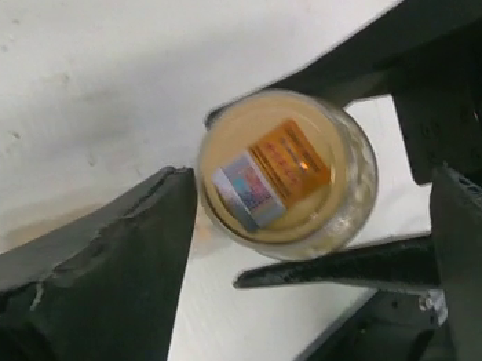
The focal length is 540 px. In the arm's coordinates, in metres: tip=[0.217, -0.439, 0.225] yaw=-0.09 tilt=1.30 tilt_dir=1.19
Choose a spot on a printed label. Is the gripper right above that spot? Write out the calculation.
Printed label: at (280, 168)
Where the gripper would land: (310, 178)
Error right in the picture ≈ -0.018 m
Error up in the picture ≈ -0.002 m
Picture right, in the arm's axes = (cos(yaw), sin(yaw)) = (cos(-0.09), sin(-0.09)) = (0.996, -0.090)
Picture up, in the arm's axes = (-sin(yaw), cos(yaw)) = (0.090, 0.996)
Move = error right × picture right + error up × picture up = -0.018 × (0.996, -0.090) + (-0.002) × (0.090, 0.996) = (-0.018, 0.000) m
Target = tip + move = (0.217, -0.439) + (-0.018, 0.000) = (0.199, -0.439) m
Length of the move = √((-0.018)² + 0.000²) = 0.018 m
Lined up (within 0.02 m)? 0.018 < 0.02, so yes
